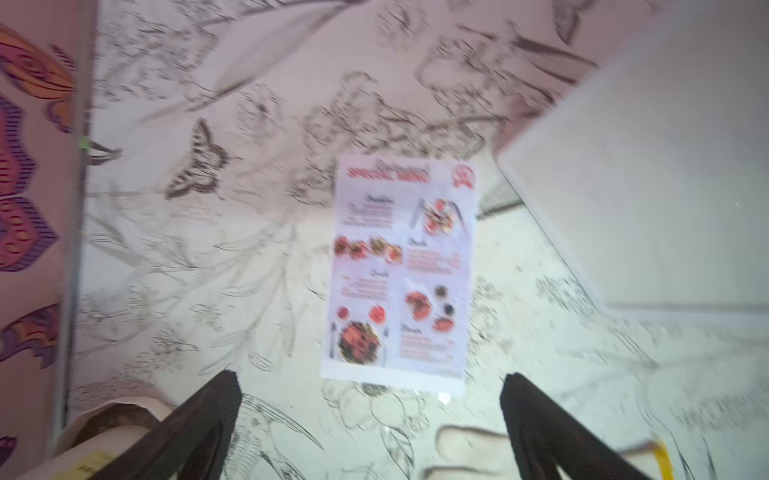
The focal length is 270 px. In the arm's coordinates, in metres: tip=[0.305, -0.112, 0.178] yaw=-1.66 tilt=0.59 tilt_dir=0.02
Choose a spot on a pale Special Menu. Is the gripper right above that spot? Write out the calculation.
Pale Special Menu: at (399, 292)
Where the gripper would land: (384, 311)
Gap right in the image ≈ 0.015 m
Gap up in the image ≈ 0.017 m
Image right, in the arm's axes = (cos(yaw), sin(yaw)) = (cos(-1.66), sin(-1.66)) = (-0.089, -0.996)
Image up, in the arm's axes = (-sin(yaw), cos(yaw)) = (0.996, -0.089)
Move = gap right · image right + gap up · image up = 0.015 · (-0.089, -0.996) + 0.017 · (0.996, -0.089) = (0.016, -0.016) m
Goal = tip + move = (0.305, -0.112) + (0.016, -0.016) = (0.321, -0.128) m
Length of the move = √(0.016² + (-0.016)²) = 0.023 m
Lined up (within 0.02 m)? 0.023 ≥ 0.02, so no
